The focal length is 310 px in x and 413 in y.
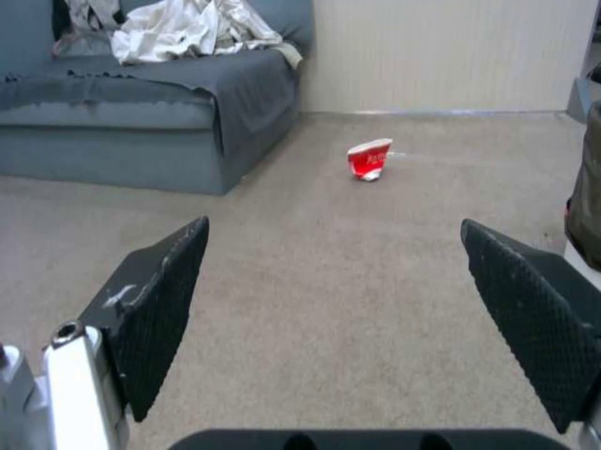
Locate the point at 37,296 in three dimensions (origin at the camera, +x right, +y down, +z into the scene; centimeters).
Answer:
(-53.4, 10.5, 61.0)

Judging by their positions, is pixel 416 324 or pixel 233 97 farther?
pixel 233 97

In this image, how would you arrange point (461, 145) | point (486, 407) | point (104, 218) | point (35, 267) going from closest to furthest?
point (486, 407), point (35, 267), point (104, 218), point (461, 145)

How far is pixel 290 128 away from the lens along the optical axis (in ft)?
4.389

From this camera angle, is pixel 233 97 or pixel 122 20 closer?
pixel 233 97

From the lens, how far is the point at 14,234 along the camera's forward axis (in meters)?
0.811

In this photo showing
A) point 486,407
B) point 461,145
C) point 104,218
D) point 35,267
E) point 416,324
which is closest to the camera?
point 486,407

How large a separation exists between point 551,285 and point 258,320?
46.6 cm

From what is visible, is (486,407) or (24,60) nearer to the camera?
(486,407)

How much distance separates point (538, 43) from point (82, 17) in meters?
1.986

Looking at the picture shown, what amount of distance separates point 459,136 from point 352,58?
1.764ft

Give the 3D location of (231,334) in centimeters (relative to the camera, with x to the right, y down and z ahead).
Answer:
(-11.2, 13.0, 49.4)

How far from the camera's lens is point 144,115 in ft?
2.901

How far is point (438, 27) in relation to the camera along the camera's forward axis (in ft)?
4.094

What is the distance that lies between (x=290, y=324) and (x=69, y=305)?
1.450ft

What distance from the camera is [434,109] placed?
1.363 metres

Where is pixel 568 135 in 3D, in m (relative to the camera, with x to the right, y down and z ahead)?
(0.948, -0.243, 1.073)

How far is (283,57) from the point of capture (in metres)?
1.178

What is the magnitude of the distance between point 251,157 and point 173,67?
310 millimetres

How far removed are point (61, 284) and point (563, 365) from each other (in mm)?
798

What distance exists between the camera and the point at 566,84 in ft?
3.956

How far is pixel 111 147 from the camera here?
0.980 meters

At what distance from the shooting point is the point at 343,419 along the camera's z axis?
0.380 metres
